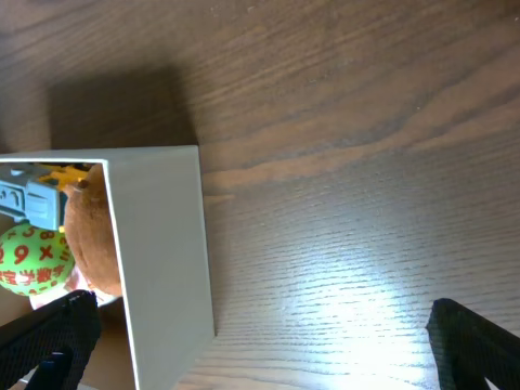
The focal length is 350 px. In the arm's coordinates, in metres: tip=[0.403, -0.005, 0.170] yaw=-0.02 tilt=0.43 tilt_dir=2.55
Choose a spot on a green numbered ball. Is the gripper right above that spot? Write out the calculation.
Green numbered ball: at (31, 260)
Where the gripper would land: (351, 196)
Offset right in the image: about -0.247 m
Offset up in the image: about -0.060 m
Image right, in the arm's axes = (cos(yaw), sin(yaw)) = (cos(-0.02), sin(-0.02)) = (1.000, -0.020)
Image up, in the arm's axes = (-sin(yaw), cos(yaw)) = (0.020, 1.000)
Move = offset right * image right + offset up * image up = -0.247 * (1.000, -0.020) + (-0.060) * (0.020, 1.000) = (-0.248, -0.055) m
Target = tip + move = (0.403, -0.005) + (-0.248, -0.055) = (0.155, -0.060) m
Length of the move = sqrt((-0.248)^2 + (-0.055)^2) = 0.254 m
Lined up (within 0.02 m)? 0.254 >= 0.02, so no
